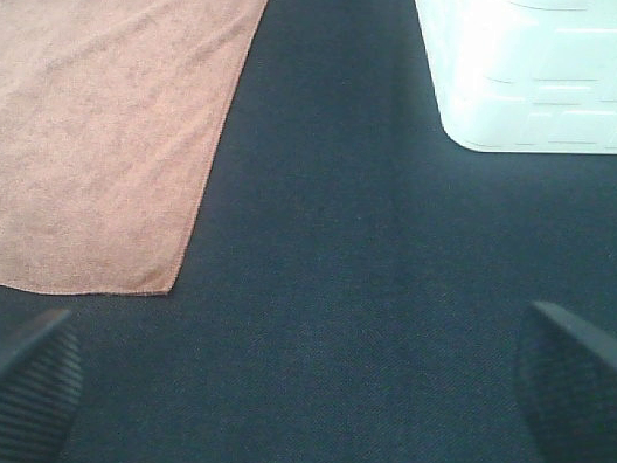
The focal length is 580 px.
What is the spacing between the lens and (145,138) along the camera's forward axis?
0.464 metres

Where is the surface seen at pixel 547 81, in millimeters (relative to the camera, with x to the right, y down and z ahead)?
(165, -104, 404)

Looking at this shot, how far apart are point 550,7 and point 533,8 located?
0.033 feet

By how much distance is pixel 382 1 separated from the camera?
583mm

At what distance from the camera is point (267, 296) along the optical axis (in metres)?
0.389

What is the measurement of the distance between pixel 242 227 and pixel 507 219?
0.635 feet

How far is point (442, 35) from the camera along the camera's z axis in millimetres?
460

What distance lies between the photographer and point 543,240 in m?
0.423

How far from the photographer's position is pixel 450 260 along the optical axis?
0.410 m

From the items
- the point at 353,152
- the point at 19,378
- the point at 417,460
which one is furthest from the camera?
the point at 353,152

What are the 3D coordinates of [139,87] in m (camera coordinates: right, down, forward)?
(-0.146, -0.125, 0.497)

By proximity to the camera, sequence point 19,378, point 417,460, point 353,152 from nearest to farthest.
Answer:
point 19,378, point 417,460, point 353,152

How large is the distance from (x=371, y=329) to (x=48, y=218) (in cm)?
23.9

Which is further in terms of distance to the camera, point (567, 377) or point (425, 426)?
point (425, 426)

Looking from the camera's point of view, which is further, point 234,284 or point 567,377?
point 234,284

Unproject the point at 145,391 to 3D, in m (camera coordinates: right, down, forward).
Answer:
(-0.096, 0.094, 0.350)

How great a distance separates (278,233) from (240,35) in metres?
0.228

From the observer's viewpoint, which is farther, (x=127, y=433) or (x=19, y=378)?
(x=127, y=433)

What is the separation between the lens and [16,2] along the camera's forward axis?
0.554 metres

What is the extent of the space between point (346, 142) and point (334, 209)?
0.069 meters

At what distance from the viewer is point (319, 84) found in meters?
0.508

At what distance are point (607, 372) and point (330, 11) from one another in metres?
0.534

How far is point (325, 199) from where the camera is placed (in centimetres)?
43.6
